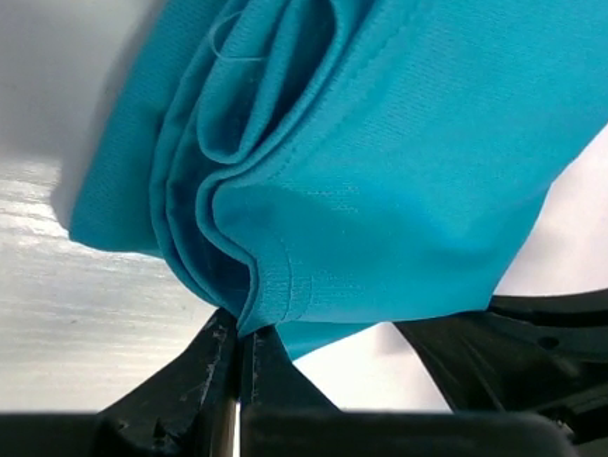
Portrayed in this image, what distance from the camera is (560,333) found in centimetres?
25.4

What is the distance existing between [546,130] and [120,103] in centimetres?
14.0

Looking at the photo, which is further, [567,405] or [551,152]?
[567,405]

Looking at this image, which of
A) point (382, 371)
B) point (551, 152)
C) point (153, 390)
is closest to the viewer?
point (153, 390)

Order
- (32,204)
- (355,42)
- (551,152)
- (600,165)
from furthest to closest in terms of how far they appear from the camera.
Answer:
(600,165) → (551,152) → (32,204) → (355,42)

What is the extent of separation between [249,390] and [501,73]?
4.78 inches

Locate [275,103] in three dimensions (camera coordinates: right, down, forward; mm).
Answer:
(-7, -30, 132)

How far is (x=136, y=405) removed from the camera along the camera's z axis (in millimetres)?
79

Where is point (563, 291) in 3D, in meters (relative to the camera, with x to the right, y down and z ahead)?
(0.221, 0.054, 0.480)

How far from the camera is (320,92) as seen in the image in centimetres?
13.2

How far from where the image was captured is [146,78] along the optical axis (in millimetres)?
147

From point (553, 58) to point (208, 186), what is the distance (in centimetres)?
11.2

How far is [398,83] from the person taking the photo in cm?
14.4

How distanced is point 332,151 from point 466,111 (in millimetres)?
47

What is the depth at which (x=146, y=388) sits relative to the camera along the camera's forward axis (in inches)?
3.46

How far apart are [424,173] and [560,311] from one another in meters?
0.139

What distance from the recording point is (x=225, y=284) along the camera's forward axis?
0.146 metres

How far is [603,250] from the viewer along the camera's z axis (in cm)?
48.2

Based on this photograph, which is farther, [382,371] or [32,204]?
[382,371]

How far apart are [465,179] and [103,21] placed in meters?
0.119

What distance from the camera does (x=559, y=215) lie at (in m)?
0.381

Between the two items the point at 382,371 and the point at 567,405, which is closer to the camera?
the point at 567,405

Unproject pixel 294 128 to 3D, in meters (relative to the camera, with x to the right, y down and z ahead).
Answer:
(-0.003, -0.024, 0.134)
